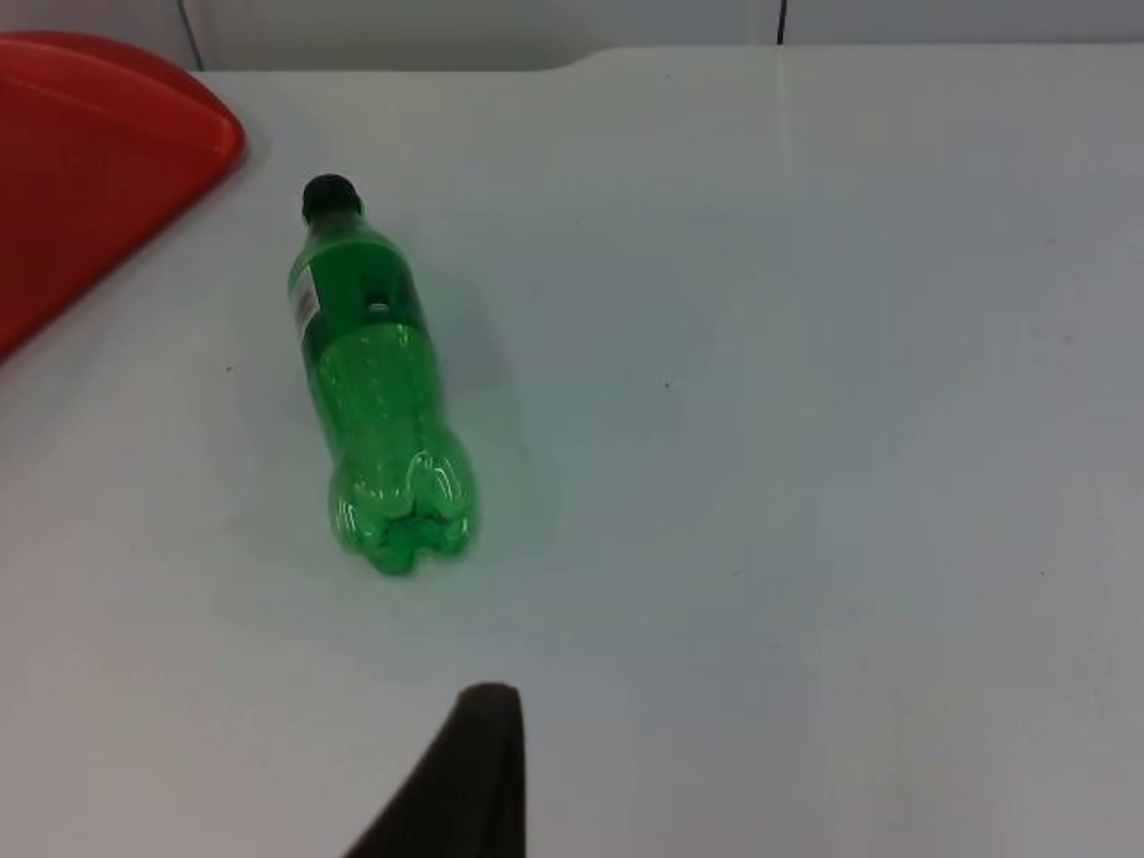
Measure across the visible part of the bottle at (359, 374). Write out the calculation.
Physical size ≈ 5.5 cm
Endpoints: (309, 383), (434, 361)
Size in pixels = sqrt((434 - 309)^2 + (383 - 361)^2) = 127 px
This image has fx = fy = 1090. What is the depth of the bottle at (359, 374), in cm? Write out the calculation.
Depth = focal length * physical size / size in pixels = 1090 * 5.5 / 127 = 47.2 cm
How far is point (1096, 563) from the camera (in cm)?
45.5
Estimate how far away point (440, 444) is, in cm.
44.6
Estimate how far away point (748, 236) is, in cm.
60.0
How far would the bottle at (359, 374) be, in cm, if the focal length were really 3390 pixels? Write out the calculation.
Depth = focal length * physical size / size in pixels = 3390 * 5.5 / 127 = 146.8 cm
